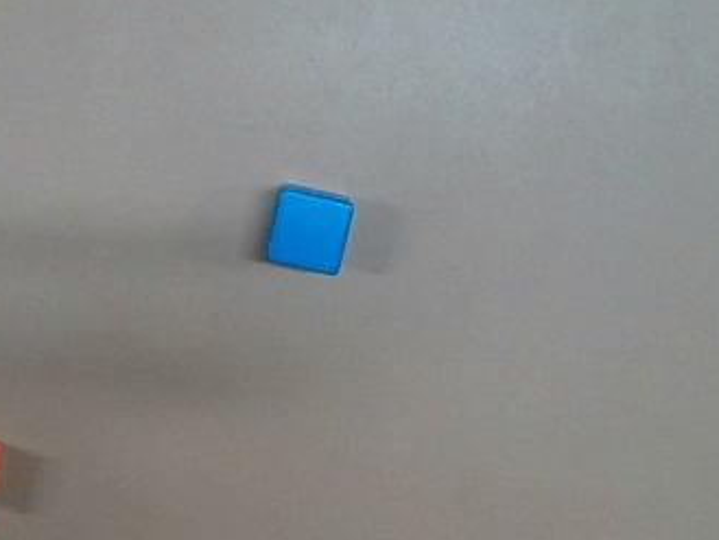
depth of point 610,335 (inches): 25.0
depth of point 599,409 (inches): 25.4
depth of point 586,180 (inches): 24.2
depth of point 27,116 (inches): 22.8
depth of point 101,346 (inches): 24.1
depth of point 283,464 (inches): 25.1
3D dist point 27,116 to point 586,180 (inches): 15.6
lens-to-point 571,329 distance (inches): 24.9
